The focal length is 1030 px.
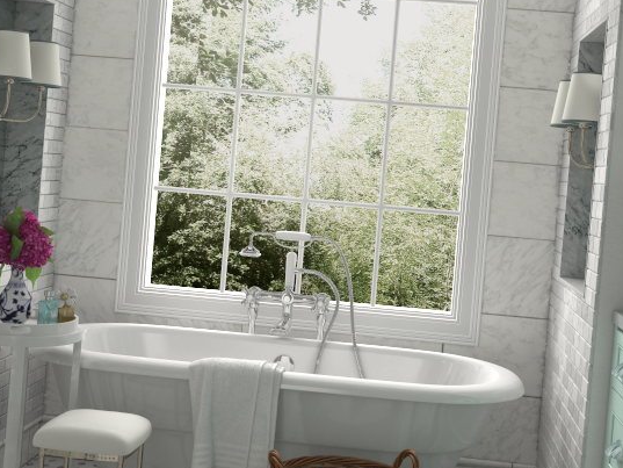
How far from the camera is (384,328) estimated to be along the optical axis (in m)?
5.11

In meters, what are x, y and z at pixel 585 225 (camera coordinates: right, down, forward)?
(1.26, -0.04, 4.70)

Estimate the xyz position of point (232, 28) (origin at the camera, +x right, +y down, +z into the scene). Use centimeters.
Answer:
(-79, -205, 1022)

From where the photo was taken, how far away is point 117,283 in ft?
17.2

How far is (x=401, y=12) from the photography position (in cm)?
1003

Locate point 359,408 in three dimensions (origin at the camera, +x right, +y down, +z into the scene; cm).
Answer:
(19, 68, 409)

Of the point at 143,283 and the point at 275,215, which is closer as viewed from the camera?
the point at 143,283

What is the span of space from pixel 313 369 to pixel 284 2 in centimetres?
606

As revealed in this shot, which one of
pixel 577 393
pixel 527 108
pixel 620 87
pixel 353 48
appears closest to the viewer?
pixel 620 87

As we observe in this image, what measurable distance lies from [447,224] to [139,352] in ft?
18.6

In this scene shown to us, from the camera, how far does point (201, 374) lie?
4054mm

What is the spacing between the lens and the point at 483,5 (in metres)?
4.96

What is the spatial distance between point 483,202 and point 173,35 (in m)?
6.01

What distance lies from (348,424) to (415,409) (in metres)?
0.27

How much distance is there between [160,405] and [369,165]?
624 cm

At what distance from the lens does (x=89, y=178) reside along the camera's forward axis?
5222 mm

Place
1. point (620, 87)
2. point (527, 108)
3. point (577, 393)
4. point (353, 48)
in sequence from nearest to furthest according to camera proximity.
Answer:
1. point (620, 87)
2. point (577, 393)
3. point (527, 108)
4. point (353, 48)

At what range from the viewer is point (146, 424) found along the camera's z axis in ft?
12.8

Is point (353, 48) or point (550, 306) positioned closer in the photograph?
point (550, 306)

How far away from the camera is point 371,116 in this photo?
1013cm

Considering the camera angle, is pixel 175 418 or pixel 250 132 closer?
pixel 175 418

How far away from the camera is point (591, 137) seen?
468 centimetres

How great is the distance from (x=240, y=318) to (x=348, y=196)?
5133 mm
